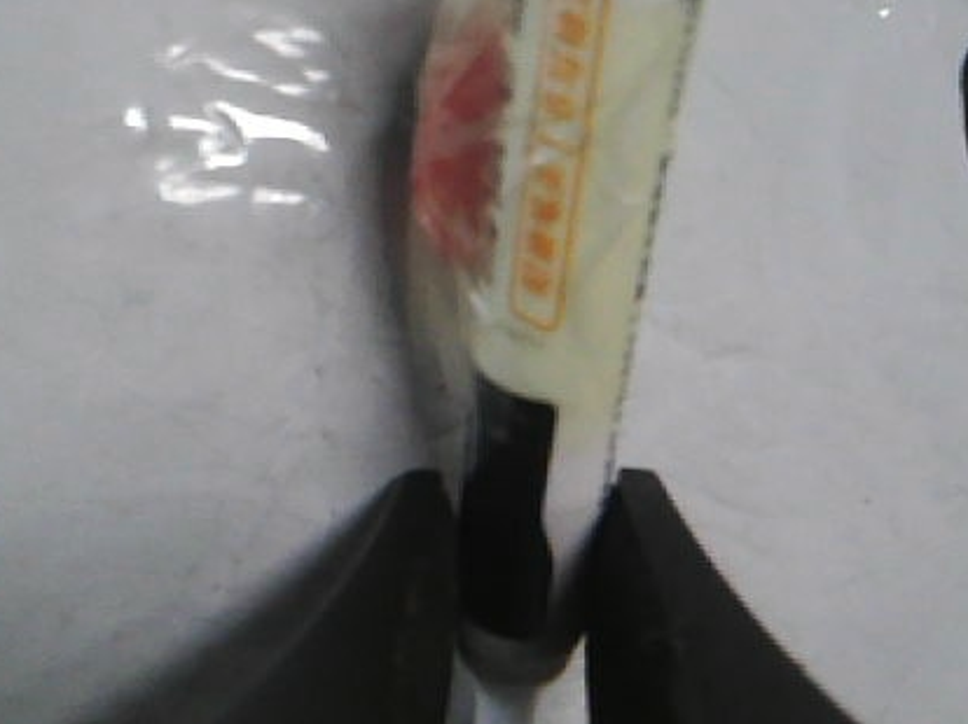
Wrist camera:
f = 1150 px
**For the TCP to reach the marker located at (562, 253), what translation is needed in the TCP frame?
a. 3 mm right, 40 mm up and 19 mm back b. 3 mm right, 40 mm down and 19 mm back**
a

